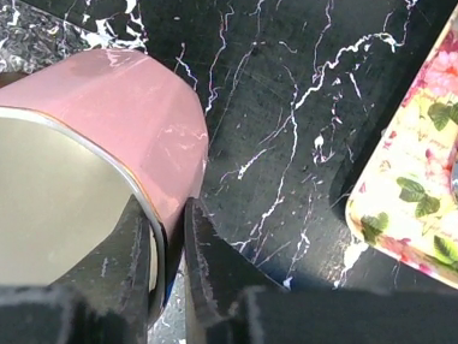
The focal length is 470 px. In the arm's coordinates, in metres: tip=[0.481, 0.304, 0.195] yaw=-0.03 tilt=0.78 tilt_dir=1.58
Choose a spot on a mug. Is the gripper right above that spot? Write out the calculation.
Mug: at (102, 128)
Where the gripper would land: (169, 212)
Gap right in the image ≈ -0.016 m
Gap up in the image ≈ 0.028 m
Image right, in the arm's axes = (cos(yaw), sin(yaw)) = (cos(-0.03), sin(-0.03)) = (1.000, -0.030)
Image up, in the arm's axes = (-sin(yaw), cos(yaw)) = (0.030, 1.000)
Move = gap right × image right + gap up × image up = -0.016 × (1.000, -0.030) + 0.028 × (0.030, 1.000) = (-0.015, 0.028) m
Goal = tip + move = (0.481, 0.304) + (-0.015, 0.028) = (0.466, 0.332) m
Distance to move = √((-0.015)² + 0.028²) = 0.032 m
Lined up (within 0.02 m)? 0.032 ≥ 0.02, so no
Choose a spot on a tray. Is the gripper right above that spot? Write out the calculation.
Tray: at (402, 208)
Where the gripper would land: (169, 212)
Gap right in the image ≈ 0.152 m
Gap up in the image ≈ -0.039 m
Image right, in the arm's axes = (cos(yaw), sin(yaw)) = (cos(-0.03), sin(-0.03)) = (1.000, -0.030)
Image up, in the arm's axes = (-sin(yaw), cos(yaw)) = (0.030, 1.000)
Move = gap right × image right + gap up × image up = 0.152 × (1.000, -0.030) + (-0.039) × (0.030, 1.000) = (0.151, -0.044) m
Goal = tip + move = (0.481, 0.304) + (0.151, -0.044) = (0.632, 0.260) m
Distance to move = √(0.151² + (-0.044)²) = 0.157 m
Lined up (within 0.02 m)? 0.157 ≥ 0.02, so no
